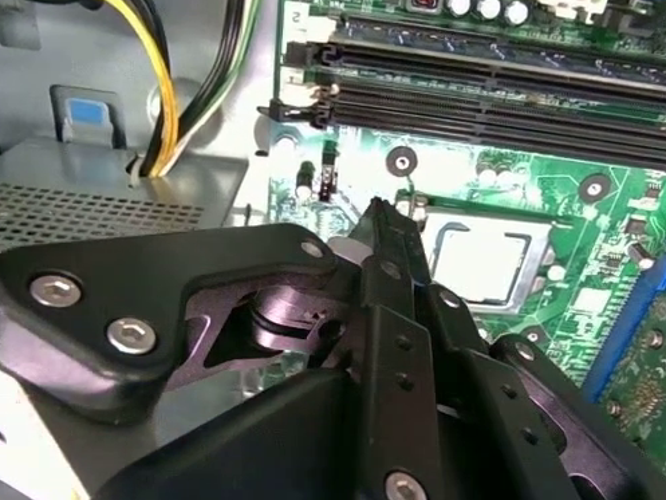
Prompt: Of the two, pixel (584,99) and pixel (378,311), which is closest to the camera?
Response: Pixel (378,311)

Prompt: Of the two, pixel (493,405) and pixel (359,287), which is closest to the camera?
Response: Pixel (493,405)

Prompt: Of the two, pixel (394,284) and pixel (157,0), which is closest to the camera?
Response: Pixel (394,284)

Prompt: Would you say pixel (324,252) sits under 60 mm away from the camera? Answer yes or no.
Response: No

